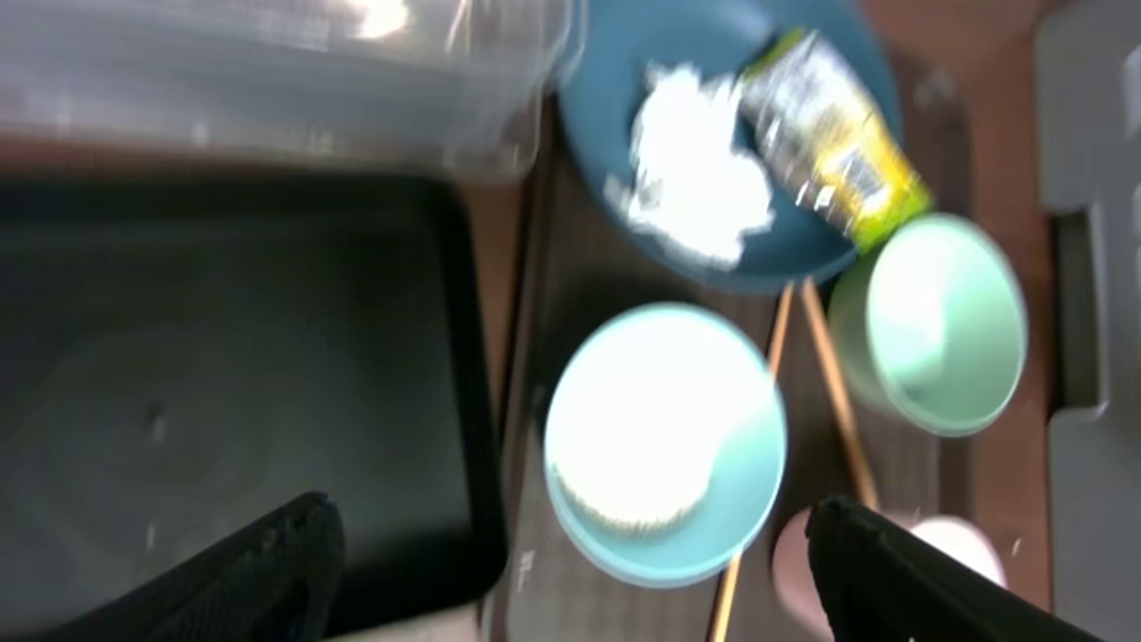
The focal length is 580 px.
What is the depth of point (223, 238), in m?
0.255
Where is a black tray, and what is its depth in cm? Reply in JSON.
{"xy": [243, 368], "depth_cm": 25.1}
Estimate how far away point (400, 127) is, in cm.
27.5
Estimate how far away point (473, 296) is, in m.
0.251
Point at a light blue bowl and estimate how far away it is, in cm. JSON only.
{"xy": [667, 560], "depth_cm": 27.0}
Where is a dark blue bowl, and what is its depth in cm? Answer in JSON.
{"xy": [715, 34], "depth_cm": 33.7}
